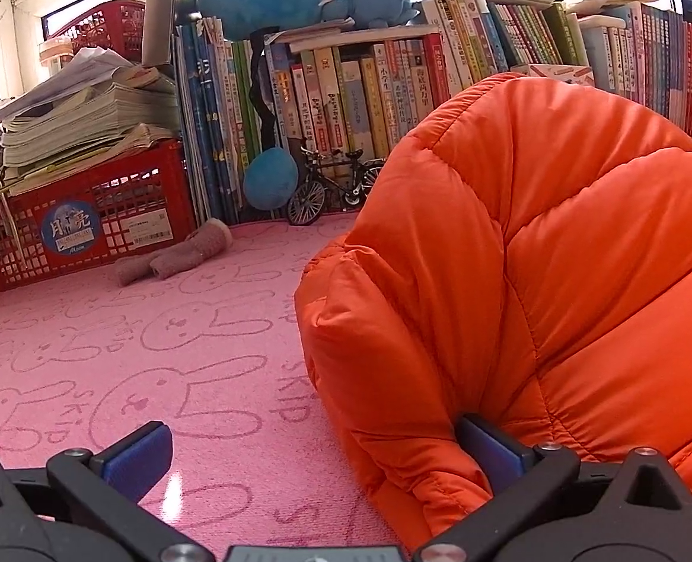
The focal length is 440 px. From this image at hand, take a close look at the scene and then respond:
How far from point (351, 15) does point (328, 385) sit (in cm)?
57.1

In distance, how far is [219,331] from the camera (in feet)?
0.989

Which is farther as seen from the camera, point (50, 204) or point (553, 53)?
point (553, 53)

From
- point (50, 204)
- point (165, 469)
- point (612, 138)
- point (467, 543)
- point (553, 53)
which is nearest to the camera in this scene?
point (467, 543)

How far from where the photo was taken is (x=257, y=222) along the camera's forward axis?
56.3cm

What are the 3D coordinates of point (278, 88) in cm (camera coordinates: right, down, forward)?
(-8.5, -26.0, 55.0)

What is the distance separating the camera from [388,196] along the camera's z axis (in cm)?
15.5

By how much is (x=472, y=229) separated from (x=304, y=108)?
0.477 m

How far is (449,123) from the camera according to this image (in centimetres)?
17.3

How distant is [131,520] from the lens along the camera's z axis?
6.2cm

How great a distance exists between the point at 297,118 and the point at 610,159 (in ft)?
1.586

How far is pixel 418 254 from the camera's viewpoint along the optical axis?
144 millimetres

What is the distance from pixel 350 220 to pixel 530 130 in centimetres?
38.8

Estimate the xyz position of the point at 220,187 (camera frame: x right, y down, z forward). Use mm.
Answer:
(-164, -126, 561)

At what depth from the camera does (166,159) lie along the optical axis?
0.513 m

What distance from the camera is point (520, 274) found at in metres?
0.149

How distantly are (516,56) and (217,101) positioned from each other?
1.467ft

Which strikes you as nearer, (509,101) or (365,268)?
(365,268)

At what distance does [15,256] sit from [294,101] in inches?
18.64

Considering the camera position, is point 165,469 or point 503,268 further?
point 503,268

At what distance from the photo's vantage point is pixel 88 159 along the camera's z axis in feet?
1.430

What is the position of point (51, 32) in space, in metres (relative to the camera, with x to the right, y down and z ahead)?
(-0.585, -0.530, 0.655)

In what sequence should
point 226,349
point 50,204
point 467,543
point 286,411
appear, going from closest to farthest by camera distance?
point 467,543
point 286,411
point 226,349
point 50,204
